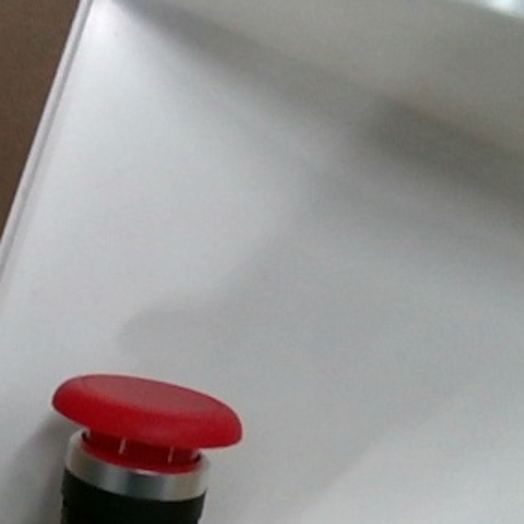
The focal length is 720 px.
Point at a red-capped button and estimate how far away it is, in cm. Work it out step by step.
Position in the image: (146, 423)
Endpoints: (57, 409), (240, 438)
Apparent size = √((240 − 57)² + (438 − 409)²) = 185 px
True size ≈ 3.9 cm
Distance = focal length × true size / apparent size = 720 × 3.9 / 185 = 15.2 cm
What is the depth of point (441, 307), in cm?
19.2
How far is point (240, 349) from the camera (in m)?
0.18
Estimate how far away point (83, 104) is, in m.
0.17
